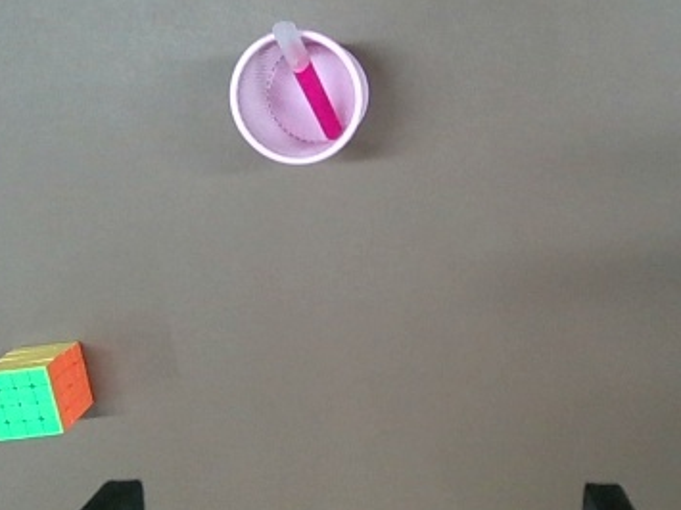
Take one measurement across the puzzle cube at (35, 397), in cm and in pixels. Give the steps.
Real span ≈ 7.8 cm
Opposite edges: (25, 347), (44, 435)
Span in pixels = sqrt((44 - 25)^2 + (435 - 347)^2) = 90 px
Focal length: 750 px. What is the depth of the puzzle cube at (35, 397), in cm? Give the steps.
Depth = focal length * real span / span in pixels = 750 * 7.8 / 90 = 65.0 cm
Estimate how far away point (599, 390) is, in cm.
64.4
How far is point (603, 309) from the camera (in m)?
0.63
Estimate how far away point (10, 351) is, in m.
0.65
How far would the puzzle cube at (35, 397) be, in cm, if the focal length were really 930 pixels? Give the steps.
Depth = focal length * real span / span in pixels = 930 * 7.8 / 90 = 80.6 cm
